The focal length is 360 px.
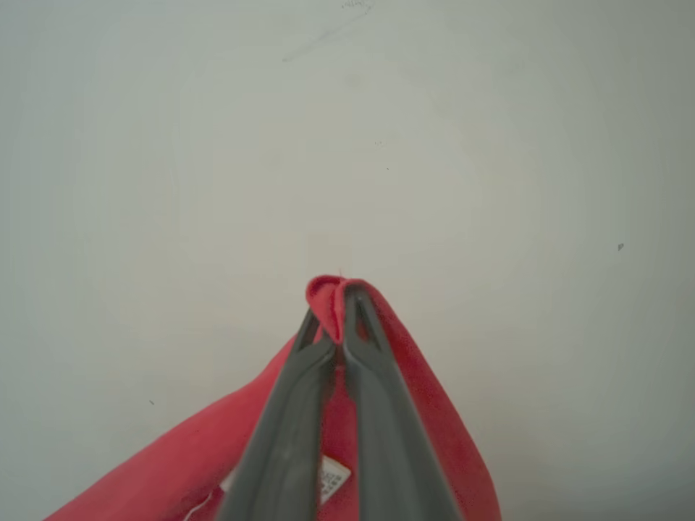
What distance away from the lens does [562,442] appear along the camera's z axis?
36.6 cm

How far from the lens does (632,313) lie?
0.334 meters

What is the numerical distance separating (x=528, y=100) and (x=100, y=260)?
0.493 m

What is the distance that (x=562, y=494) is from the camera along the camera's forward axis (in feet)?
1.230

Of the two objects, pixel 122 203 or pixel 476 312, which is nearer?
pixel 476 312

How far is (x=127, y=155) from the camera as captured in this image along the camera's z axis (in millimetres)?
396

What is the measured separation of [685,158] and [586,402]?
0.250 m

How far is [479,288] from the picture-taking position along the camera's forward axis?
1.176 ft

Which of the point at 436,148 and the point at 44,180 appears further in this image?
the point at 44,180

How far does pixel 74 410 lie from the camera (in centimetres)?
48.9

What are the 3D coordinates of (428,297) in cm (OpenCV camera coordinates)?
(8.5, 3.8, 36.9)

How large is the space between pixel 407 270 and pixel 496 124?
0.521 ft

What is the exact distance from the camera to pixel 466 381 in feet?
1.233

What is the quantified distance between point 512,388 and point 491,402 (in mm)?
28

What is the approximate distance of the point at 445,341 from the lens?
37.4cm

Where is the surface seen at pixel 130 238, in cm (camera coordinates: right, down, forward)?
(-25.3, -2.6, 41.7)

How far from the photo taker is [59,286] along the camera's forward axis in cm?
45.0

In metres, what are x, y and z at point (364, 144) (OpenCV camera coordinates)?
(0.016, -0.113, 0.354)

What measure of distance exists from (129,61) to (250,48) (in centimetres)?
12.6

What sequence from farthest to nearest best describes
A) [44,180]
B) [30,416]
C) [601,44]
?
[30,416], [44,180], [601,44]

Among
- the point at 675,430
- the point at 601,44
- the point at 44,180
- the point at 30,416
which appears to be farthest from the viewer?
the point at 30,416

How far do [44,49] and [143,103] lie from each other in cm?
14.0

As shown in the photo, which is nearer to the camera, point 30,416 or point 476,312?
point 476,312
